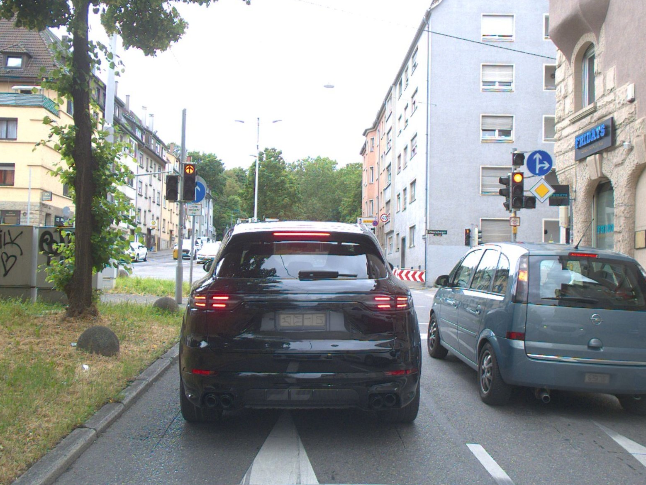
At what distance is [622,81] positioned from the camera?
14709mm

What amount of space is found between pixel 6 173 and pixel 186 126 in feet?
132

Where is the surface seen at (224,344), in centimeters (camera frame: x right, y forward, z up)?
(-72, 486, -71)

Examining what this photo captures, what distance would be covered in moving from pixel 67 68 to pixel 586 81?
1283cm

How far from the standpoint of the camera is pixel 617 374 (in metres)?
6.20

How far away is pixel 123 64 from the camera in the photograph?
32.2ft

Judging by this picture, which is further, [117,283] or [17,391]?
[117,283]

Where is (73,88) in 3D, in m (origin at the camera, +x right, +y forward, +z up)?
(-3.60, 9.57, 2.11)

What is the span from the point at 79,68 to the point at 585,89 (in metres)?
12.8

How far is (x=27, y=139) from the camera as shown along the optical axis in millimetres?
45871

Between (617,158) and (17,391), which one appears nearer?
(17,391)

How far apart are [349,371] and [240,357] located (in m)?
0.80

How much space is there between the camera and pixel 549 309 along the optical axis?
20.6 feet

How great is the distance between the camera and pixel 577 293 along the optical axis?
269 inches

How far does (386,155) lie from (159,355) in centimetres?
4747

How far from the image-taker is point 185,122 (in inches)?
609

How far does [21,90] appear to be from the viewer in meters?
46.3

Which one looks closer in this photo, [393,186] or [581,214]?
[581,214]

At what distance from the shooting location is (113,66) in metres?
9.71

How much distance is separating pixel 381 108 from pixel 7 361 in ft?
174

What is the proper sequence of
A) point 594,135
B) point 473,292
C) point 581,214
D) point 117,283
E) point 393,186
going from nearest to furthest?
point 473,292
point 594,135
point 581,214
point 117,283
point 393,186

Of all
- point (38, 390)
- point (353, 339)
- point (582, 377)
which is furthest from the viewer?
point (582, 377)

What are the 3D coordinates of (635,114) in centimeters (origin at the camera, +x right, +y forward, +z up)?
(647, 1401, 252)
